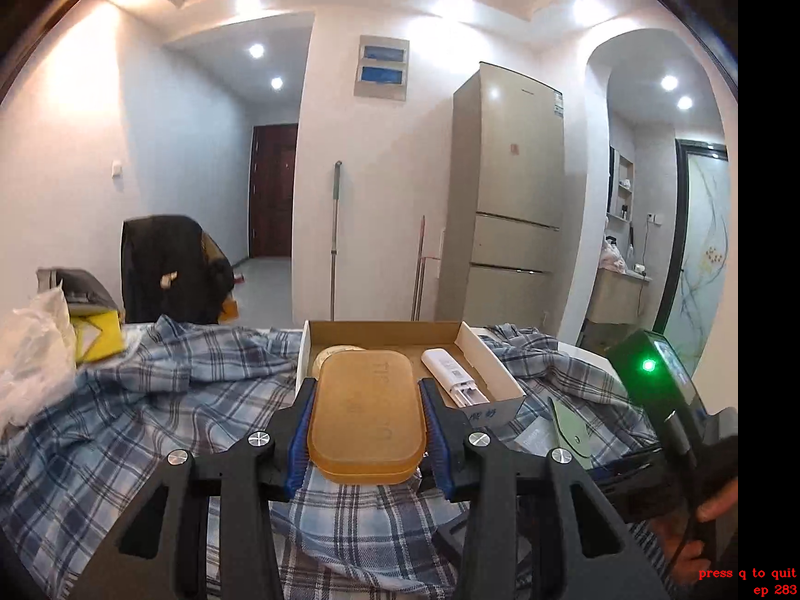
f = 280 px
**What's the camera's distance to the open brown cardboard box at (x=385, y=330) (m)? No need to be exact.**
0.4

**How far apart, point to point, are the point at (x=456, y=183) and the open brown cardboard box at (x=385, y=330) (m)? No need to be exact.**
1.4

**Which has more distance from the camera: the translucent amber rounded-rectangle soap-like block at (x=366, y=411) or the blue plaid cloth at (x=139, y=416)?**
blue plaid cloth

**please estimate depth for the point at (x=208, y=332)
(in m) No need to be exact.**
0.4

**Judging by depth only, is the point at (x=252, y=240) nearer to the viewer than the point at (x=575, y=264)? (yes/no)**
No.

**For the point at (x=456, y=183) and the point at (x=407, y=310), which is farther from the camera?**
point at (x=407, y=310)

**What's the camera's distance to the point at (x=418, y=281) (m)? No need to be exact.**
1.6

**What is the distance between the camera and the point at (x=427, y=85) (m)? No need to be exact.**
1.3

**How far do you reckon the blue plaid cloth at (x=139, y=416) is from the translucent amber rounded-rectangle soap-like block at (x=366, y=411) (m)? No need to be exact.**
0.3

